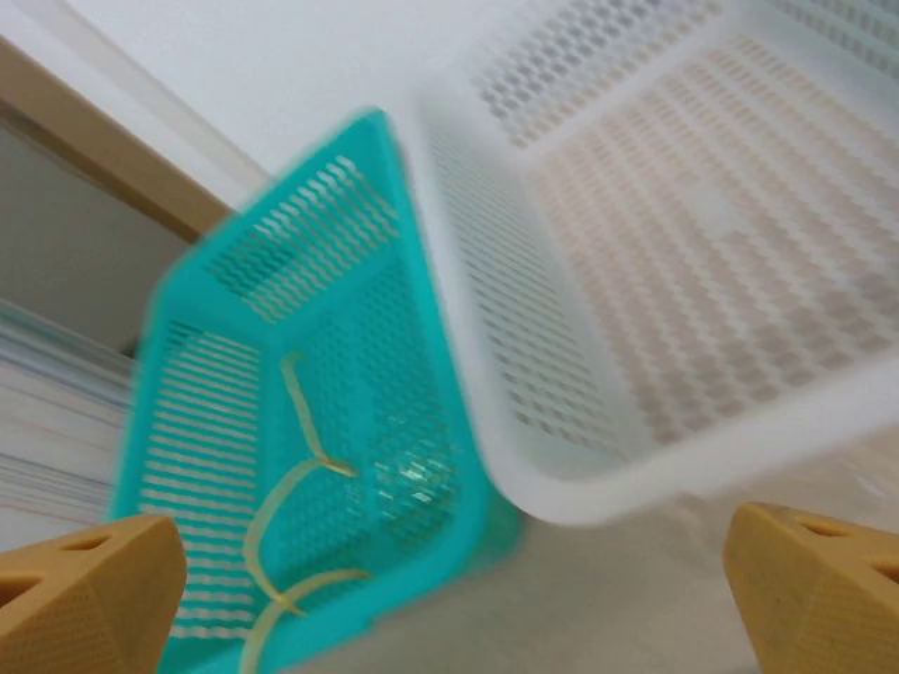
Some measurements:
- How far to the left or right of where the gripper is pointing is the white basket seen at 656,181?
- right 13.2 centimeters
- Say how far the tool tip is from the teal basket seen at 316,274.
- 42.3 centimeters
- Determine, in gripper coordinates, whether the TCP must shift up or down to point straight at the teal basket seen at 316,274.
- down
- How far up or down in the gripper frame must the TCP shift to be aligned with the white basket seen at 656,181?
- up 0.7 centimeters
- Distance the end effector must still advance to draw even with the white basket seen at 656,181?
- 28.4 centimeters
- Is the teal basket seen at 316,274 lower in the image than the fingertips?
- no
